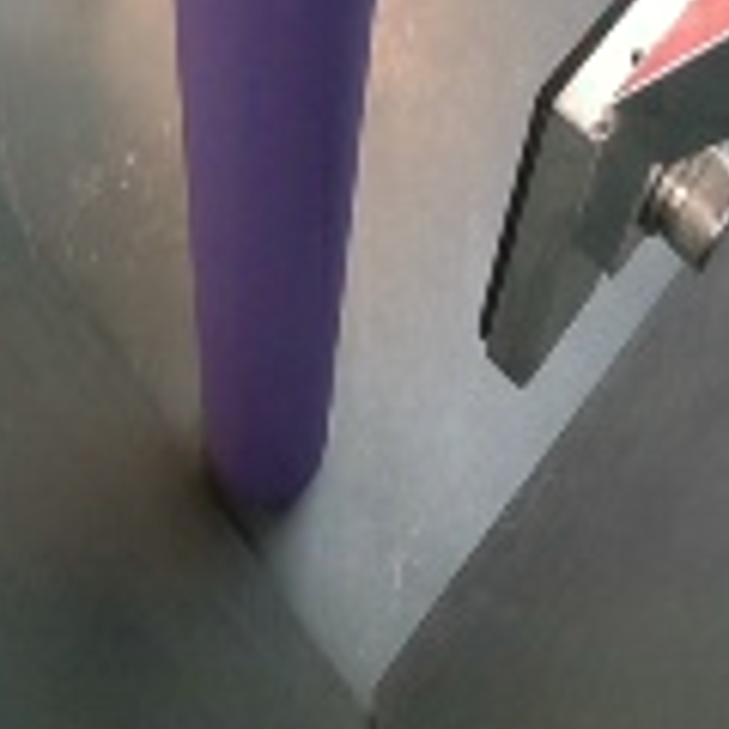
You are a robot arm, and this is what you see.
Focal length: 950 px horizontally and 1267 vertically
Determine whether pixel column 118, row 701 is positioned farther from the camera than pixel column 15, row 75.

Nope

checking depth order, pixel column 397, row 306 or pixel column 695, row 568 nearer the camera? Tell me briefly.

Pixel column 695, row 568 is nearer.

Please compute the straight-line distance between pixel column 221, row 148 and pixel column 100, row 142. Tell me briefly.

About 0.143 metres apart.

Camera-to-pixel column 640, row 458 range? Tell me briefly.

0.223 metres from the camera.

